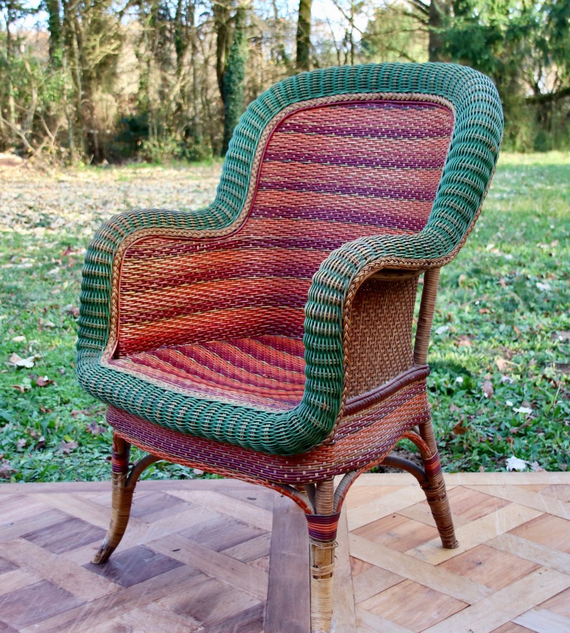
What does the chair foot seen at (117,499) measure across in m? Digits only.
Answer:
0.04
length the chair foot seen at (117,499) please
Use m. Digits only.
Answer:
0.26
